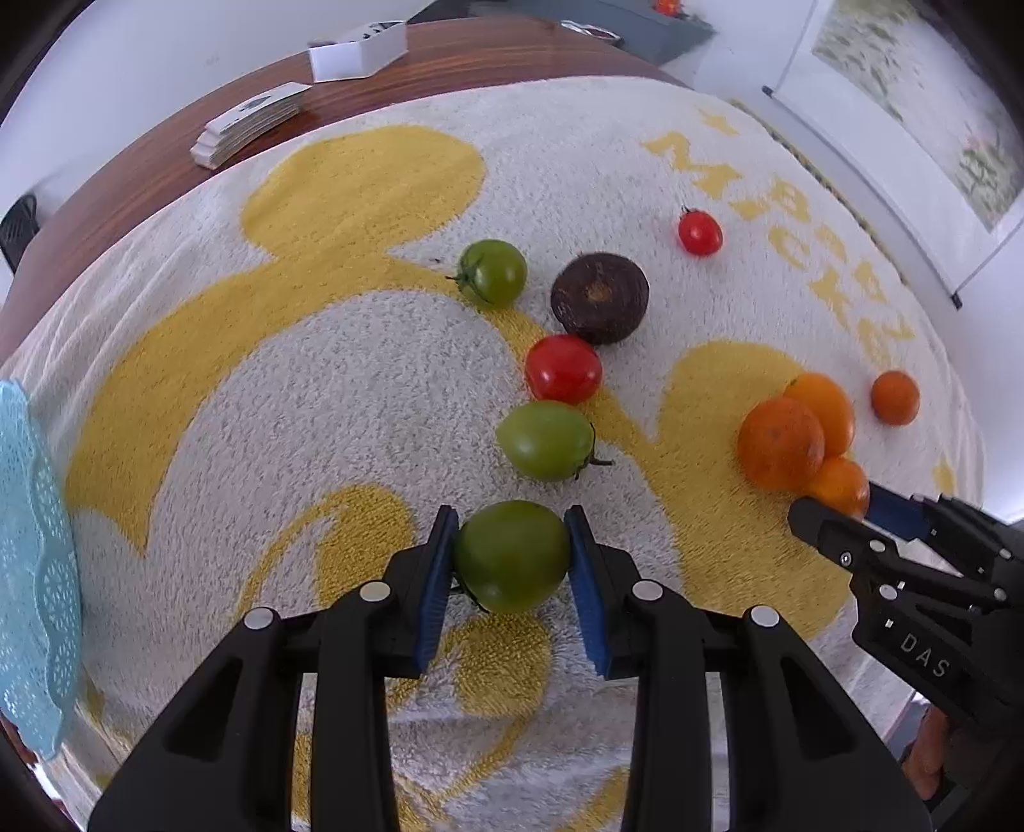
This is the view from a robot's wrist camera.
A grasp on the green fruit at (513, 547) requires a jaw opening of about 3 centimetres.
